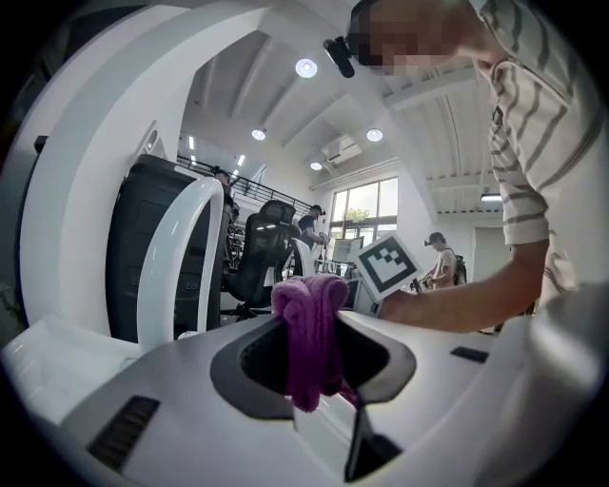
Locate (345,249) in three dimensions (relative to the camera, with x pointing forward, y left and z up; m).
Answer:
(2.505, -0.697, -0.129)

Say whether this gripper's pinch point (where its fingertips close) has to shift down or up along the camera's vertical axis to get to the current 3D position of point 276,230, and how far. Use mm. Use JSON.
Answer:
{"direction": "up", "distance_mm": 142}

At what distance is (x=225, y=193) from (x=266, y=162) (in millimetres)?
6260

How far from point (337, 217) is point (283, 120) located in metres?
4.799

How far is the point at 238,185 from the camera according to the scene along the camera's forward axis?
5532mm

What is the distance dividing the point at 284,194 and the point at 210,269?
269.10 inches

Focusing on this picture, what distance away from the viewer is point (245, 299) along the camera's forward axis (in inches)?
39.21

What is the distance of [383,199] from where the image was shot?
5.024 m

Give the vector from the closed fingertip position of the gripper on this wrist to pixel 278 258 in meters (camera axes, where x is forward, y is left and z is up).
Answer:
(1.023, 0.235, -0.074)

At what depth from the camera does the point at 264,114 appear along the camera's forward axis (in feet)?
14.338

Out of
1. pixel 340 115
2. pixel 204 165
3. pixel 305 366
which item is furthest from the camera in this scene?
pixel 204 165

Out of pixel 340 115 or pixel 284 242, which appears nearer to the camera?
pixel 284 242

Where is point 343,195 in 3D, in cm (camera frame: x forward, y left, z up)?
(657.6, -178.1, 225.4)

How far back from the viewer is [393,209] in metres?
4.642

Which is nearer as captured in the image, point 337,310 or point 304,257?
point 337,310

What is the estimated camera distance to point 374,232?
5.163 meters

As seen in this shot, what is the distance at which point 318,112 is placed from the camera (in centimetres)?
412.0

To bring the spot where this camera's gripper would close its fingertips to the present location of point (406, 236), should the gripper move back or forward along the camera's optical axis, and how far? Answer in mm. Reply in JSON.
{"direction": "forward", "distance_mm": 3896}

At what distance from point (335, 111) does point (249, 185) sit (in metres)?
4.473

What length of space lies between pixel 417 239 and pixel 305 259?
4.280 m

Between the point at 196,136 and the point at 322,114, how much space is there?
4732 millimetres

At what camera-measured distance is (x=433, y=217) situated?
315.7 cm

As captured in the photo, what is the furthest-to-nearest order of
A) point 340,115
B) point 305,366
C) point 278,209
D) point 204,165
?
point 204,165, point 340,115, point 278,209, point 305,366

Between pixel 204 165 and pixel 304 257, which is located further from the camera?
pixel 204 165

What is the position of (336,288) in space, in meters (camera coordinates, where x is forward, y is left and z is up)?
(0.097, -0.021, -0.032)

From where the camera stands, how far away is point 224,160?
16.397 feet

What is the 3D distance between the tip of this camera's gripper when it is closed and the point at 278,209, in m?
1.027
